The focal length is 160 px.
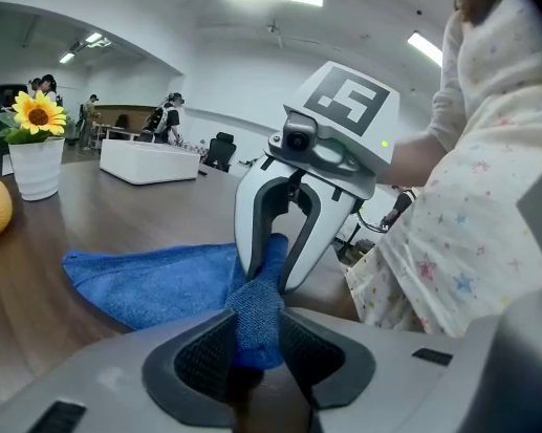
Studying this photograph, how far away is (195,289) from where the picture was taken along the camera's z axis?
12.8 centimetres

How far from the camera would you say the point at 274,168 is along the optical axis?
0.464ft

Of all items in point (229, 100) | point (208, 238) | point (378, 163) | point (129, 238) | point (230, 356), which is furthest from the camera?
point (229, 100)

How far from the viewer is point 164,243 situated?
0.17 m

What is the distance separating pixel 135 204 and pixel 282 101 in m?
3.03

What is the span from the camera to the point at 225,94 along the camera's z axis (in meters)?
2.52

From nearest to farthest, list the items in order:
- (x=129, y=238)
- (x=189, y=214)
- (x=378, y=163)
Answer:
(x=378, y=163), (x=129, y=238), (x=189, y=214)

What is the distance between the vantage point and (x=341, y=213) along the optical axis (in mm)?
125

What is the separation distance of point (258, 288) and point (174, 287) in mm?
82

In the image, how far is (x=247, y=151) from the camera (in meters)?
2.83

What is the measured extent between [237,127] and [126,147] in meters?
2.88

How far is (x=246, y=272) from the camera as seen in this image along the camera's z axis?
0.390ft

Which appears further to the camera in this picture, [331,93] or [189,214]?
[189,214]

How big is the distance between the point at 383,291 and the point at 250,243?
0.17 metres

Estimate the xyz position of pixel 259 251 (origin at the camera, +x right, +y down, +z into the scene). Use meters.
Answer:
(-0.009, 0.028, 0.124)

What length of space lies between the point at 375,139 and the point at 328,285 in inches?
8.28

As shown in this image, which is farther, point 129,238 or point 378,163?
point 129,238

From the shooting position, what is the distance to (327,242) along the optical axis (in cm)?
12.0

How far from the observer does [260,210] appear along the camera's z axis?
132 mm

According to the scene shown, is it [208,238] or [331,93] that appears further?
[208,238]

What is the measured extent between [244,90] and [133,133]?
241.6 centimetres

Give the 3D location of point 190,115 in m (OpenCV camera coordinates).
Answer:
(-1.570, -2.086, 2.714)

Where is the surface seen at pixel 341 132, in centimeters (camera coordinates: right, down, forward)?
(5.2, -6.2, 10.8)
